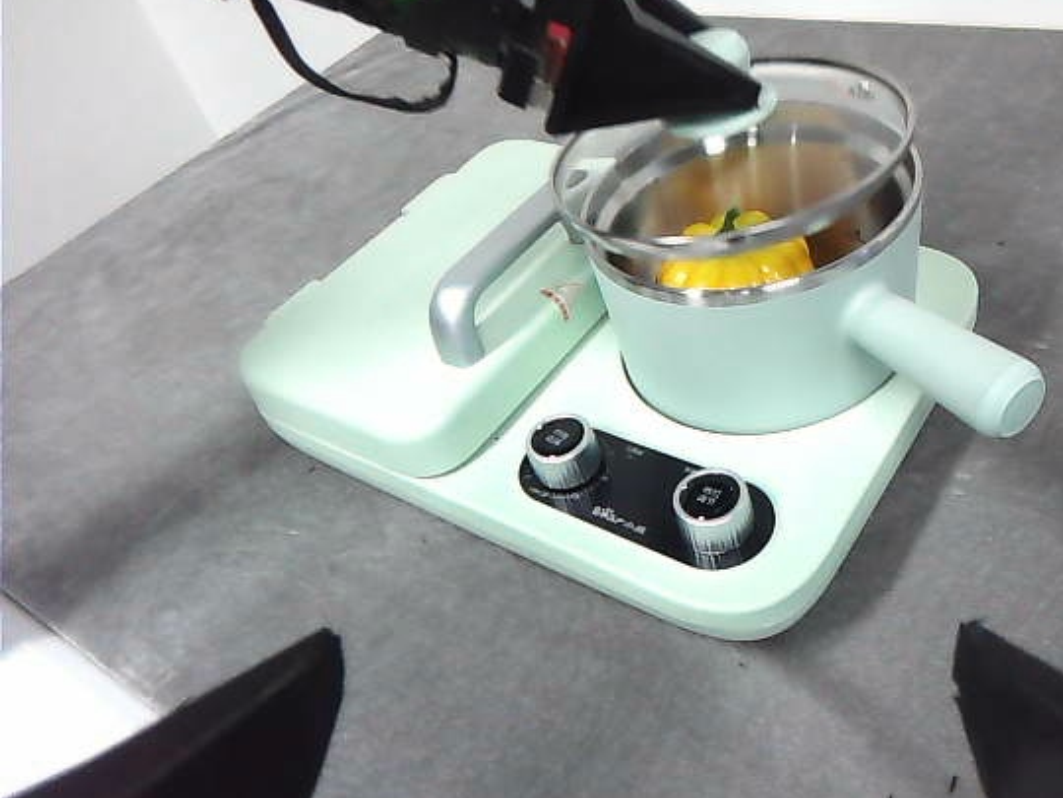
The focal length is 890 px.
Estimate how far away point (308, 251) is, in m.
0.739
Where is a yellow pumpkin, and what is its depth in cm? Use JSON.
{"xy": [784, 259], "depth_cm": 36.8}
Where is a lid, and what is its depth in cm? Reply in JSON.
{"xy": [632, 184], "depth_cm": 44.2}
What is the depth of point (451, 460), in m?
0.441
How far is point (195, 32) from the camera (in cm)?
136.5
